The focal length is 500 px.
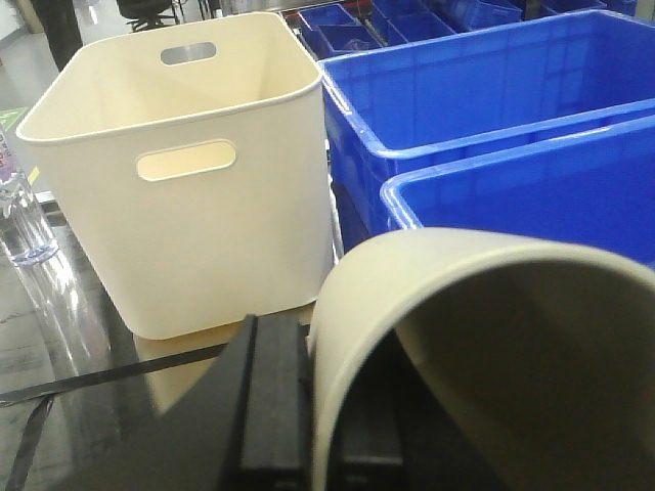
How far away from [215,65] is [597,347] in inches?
25.83

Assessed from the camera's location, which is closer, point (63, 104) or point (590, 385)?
point (590, 385)

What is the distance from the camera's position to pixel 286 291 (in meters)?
0.498

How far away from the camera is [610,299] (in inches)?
4.22

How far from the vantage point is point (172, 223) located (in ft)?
1.393

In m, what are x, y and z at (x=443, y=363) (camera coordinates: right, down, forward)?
(0.042, 0.048, 0.169)

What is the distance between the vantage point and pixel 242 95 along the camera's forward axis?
28.21 inches

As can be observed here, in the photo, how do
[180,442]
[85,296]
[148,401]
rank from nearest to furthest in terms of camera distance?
[180,442] → [148,401] → [85,296]

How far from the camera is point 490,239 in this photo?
0.318ft

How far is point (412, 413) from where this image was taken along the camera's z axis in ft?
0.275

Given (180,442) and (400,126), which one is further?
(400,126)

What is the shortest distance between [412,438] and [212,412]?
31mm

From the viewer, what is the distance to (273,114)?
0.391m

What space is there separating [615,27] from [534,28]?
10.1 cm

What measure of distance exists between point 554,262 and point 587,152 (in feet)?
1.115

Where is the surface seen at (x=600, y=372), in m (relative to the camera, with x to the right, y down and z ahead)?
(0.066, 0.036, 0.120)

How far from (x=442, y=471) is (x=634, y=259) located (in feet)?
1.654

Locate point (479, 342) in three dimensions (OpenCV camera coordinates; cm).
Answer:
(5.0, 3.7, 15.7)

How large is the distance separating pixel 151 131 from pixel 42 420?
0.909ft

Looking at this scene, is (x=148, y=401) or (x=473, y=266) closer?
(x=473, y=266)

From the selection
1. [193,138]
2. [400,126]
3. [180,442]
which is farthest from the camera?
[400,126]

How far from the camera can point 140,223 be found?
0.419 m

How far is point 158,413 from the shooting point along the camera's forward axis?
0.438 metres
